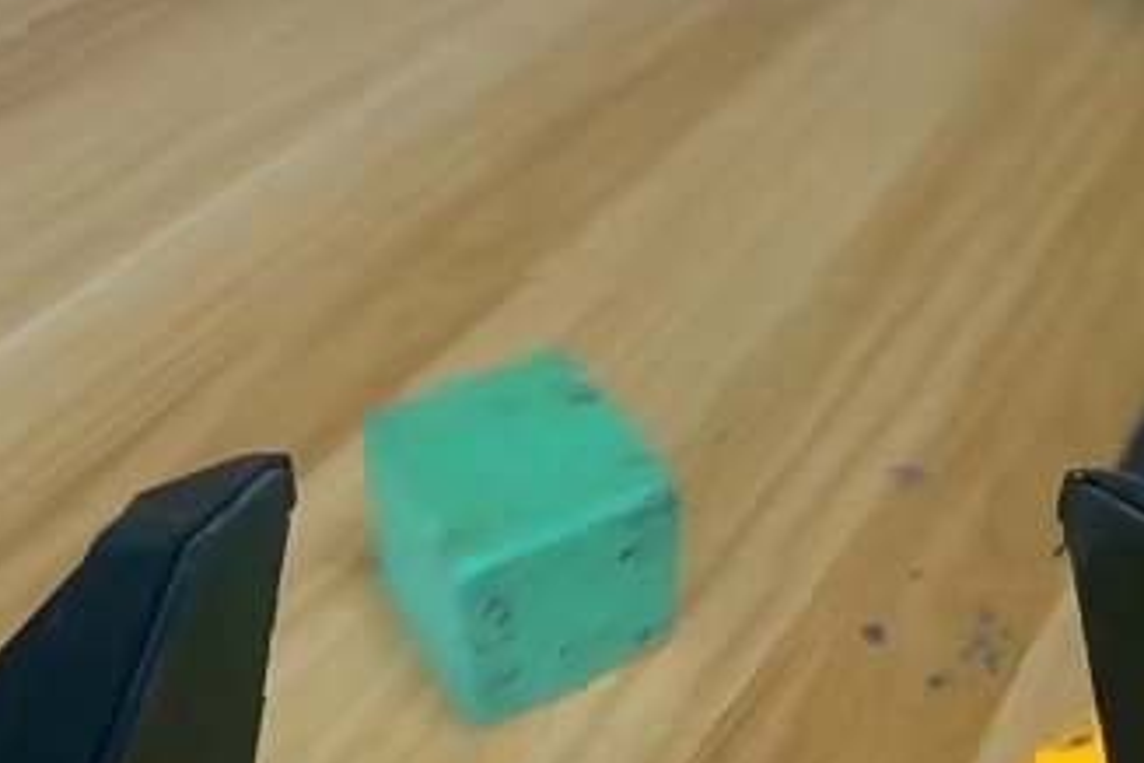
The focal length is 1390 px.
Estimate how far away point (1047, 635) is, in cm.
24.1
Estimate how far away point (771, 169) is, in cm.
35.9
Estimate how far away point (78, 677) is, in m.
0.084
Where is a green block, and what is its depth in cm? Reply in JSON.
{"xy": [523, 498], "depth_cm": 21.1}
